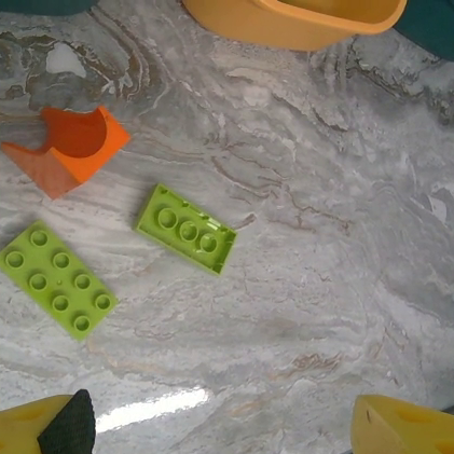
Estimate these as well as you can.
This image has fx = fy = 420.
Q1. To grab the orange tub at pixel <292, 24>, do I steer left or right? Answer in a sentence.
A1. Horizontally, the orange tub is offset from the gripper to the right.

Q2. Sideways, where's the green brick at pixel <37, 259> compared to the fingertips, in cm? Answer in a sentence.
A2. Lining my fingers up with the green brick at pixel <37, 259> takes a sideways move of 9.6 centimetres left.

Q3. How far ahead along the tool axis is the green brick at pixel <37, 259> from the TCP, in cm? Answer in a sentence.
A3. The approach depth from the fingertips to the green brick at pixel <37, 259> is about 13.0 centimetres.

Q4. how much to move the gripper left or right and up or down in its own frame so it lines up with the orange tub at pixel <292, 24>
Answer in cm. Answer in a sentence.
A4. To center the orange tub at pixel <292, 24> on the tool axis, the gripper moves 4.5 centimetres right and 9.1 centimetres up.

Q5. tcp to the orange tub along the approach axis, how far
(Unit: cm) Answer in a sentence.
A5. The orange tub lies ahead of the gripper tips, along the gripper axis, by 22.7 centimetres.

